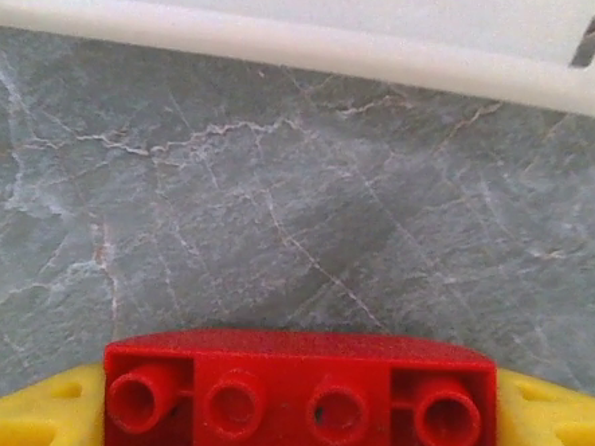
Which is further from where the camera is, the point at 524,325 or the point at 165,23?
the point at 524,325

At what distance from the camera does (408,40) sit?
0.076 m

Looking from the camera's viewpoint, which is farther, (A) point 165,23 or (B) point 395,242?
(B) point 395,242

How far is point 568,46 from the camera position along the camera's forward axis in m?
0.072

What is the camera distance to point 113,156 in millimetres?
115

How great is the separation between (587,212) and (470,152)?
0.026 meters

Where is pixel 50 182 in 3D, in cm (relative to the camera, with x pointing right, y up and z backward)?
(-5.5, 0.9, -11.6)

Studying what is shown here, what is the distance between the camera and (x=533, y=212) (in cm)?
10.7

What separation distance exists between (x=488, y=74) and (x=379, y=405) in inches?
2.03

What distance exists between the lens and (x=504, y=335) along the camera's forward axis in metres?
0.107

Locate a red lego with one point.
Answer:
(301, 411)

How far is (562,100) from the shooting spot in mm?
79

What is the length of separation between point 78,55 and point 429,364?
0.322 feet

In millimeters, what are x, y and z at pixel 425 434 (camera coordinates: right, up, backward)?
(18, -30, -75)

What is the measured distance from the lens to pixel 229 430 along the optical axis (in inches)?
3.02

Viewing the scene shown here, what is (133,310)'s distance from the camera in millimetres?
114

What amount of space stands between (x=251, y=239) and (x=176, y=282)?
1.9cm
